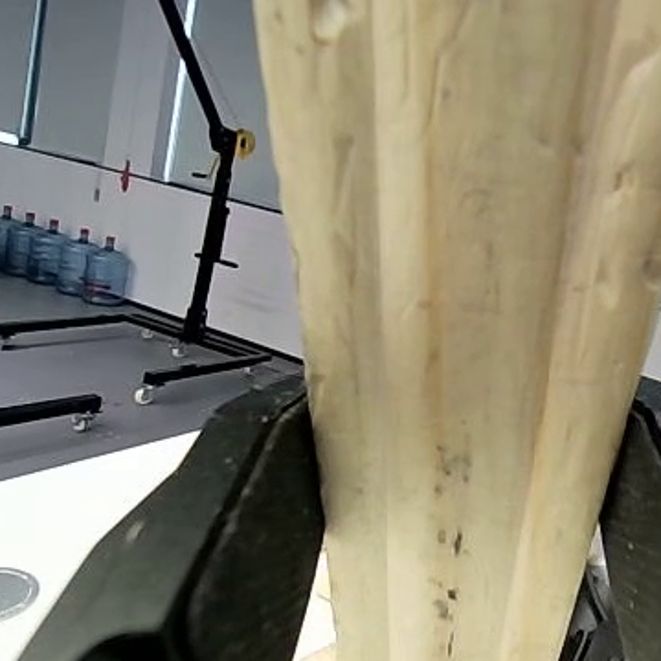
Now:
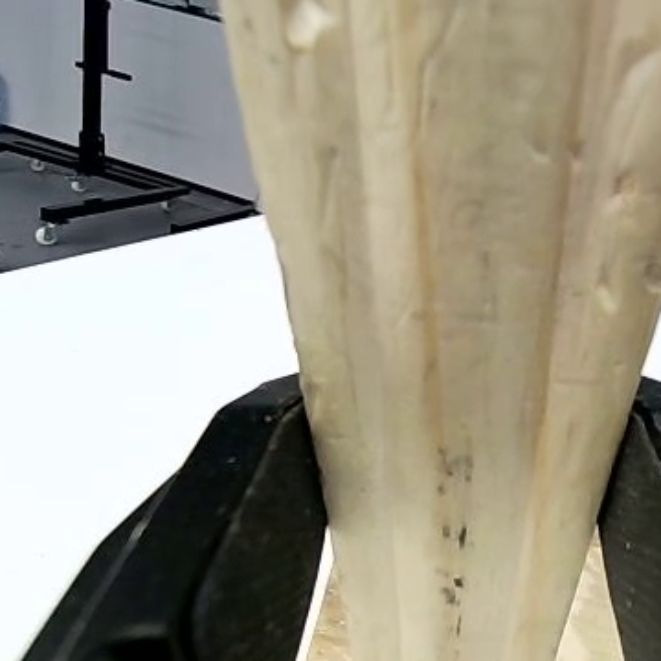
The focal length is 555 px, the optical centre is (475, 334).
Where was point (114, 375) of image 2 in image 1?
hidden
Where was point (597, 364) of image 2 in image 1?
on the gripper
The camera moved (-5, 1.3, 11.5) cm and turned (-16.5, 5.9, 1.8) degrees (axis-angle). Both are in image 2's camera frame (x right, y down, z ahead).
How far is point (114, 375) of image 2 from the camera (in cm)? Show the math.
In image 1: hidden, so can't triangulate
Estimated depth ≈ 34.5 cm
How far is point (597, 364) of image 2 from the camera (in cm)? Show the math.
In image 1: it moves with the camera, so can't triangulate
Estimated depth ≈ 6.3 cm
